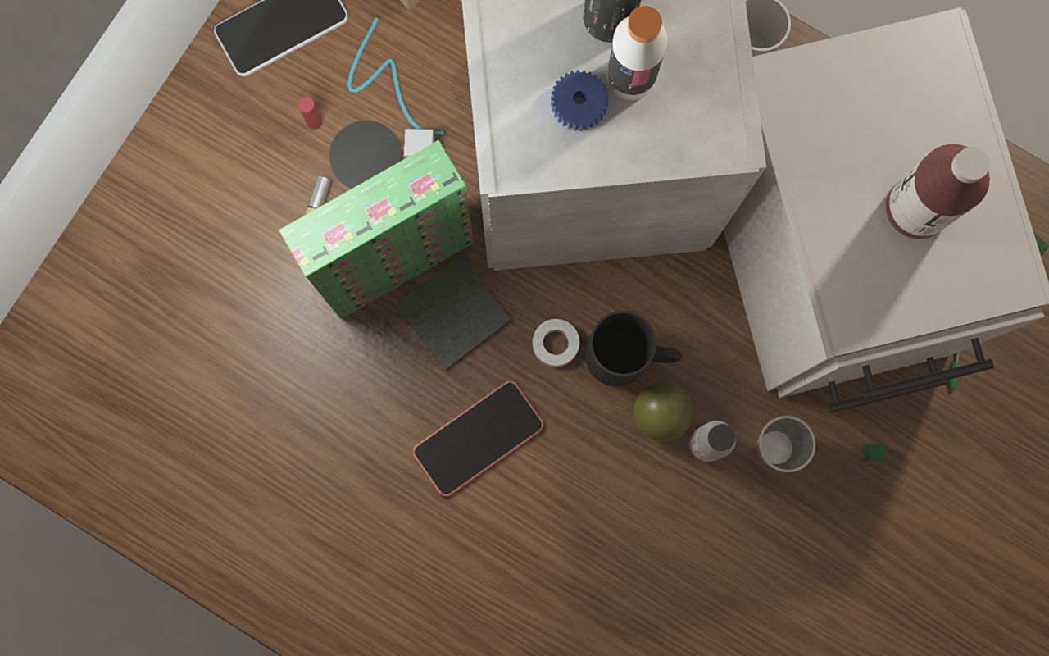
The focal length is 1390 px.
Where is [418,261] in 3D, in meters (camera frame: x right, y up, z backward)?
(-0.127, 0.079, -1.661)

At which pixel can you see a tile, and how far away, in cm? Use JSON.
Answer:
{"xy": [452, 312], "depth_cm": 171.4}

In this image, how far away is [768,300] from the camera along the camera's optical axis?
158.5 cm

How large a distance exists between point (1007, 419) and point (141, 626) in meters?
1.421

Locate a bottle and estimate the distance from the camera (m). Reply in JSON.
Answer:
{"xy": [712, 441], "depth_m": 1.573}

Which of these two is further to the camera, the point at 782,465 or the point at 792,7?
the point at 792,7

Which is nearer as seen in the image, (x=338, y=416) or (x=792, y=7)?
(x=338, y=416)

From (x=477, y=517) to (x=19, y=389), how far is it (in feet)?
1.921

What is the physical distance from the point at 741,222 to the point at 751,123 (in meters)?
0.278

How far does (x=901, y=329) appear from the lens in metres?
1.391

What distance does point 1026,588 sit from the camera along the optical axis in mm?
1679

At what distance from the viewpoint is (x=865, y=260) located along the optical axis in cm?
140.1

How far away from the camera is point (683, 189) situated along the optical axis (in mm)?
1401

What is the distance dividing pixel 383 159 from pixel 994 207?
74.3cm

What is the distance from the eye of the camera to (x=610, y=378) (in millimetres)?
1636

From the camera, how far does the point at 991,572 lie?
1.682 meters

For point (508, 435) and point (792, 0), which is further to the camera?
point (792, 0)

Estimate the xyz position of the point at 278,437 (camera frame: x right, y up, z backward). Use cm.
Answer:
(-30.2, -13.4, -170.0)

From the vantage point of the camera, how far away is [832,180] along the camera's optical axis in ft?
4.636
